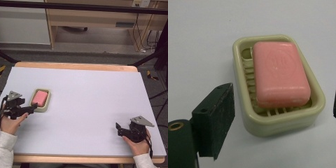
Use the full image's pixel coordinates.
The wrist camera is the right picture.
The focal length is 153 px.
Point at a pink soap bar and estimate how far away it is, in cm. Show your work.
Location: (281, 73)
Endpoints: (255, 76), (304, 71)
Apparent size = sqrt((304 - 255)**2 + (76 - 71)**2) = 49 px
Actual size ~ 5.1 cm
Distance from the camera = focal length * actual size / apparent size = 153 * 5.1 / 49 = 15.9 cm
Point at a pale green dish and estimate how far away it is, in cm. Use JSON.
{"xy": [315, 111], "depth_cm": 14.7}
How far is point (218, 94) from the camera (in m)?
0.084
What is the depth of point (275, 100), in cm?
14.3
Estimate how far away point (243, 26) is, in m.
0.263
